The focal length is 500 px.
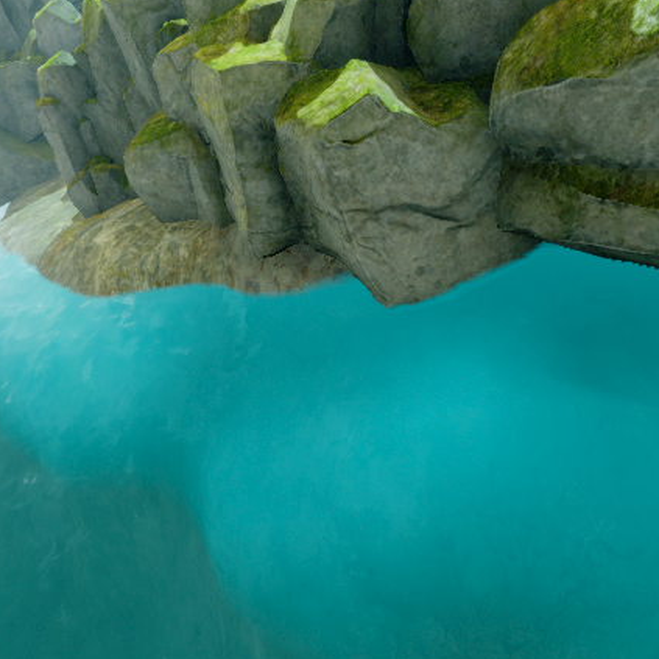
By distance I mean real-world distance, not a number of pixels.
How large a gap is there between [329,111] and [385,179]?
154 centimetres

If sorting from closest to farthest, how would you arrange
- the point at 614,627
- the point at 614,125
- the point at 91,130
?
the point at 614,125 < the point at 614,627 < the point at 91,130

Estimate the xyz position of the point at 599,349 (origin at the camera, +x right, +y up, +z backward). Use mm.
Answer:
(5068, -352, -10037)

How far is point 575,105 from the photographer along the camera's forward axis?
304 inches

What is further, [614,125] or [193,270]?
[193,270]

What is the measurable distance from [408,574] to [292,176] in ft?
27.0

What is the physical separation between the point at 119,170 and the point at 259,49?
1107 cm

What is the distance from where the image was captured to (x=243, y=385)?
12700mm

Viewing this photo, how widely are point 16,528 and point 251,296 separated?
13709 millimetres

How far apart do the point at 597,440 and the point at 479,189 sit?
4750 mm

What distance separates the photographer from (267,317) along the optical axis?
485 inches

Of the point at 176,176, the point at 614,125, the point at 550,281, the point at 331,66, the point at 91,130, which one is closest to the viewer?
the point at 614,125

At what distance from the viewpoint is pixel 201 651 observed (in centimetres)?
1442

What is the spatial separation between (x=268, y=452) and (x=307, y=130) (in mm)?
6719

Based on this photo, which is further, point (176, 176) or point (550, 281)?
point (176, 176)

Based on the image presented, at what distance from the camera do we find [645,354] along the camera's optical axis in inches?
376

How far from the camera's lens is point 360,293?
11560 mm

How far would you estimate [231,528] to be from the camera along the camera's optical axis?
10794 mm

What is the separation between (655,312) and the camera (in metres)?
9.73

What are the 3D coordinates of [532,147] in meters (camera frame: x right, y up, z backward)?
(3.44, 3.16, -8.78)

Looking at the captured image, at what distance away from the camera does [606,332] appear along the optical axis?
10.1 metres

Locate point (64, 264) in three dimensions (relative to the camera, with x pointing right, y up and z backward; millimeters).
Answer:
(-9784, 2425, -17426)

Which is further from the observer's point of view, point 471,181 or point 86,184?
point 86,184
